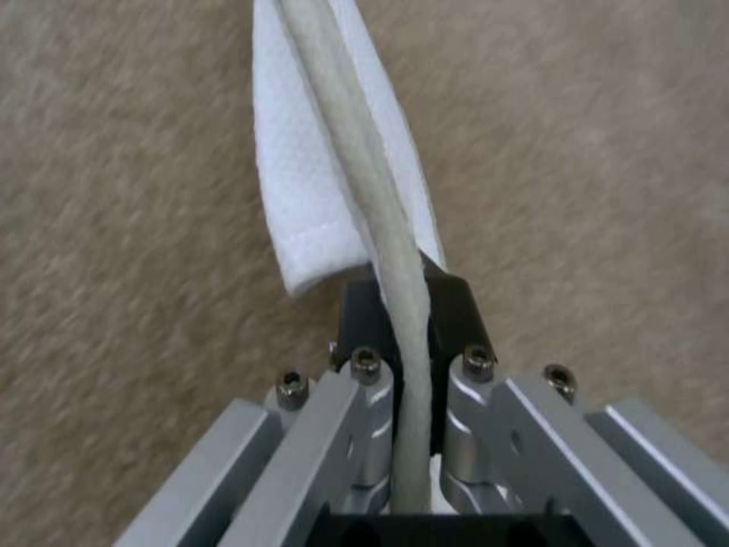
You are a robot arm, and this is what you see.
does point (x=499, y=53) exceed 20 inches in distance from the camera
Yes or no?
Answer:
no
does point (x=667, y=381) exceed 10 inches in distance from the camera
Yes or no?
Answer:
no
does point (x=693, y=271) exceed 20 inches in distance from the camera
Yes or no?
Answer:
no
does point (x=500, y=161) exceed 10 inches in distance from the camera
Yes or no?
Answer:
no
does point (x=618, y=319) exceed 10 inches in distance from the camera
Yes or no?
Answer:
no
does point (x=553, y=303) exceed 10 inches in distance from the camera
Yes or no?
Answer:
no
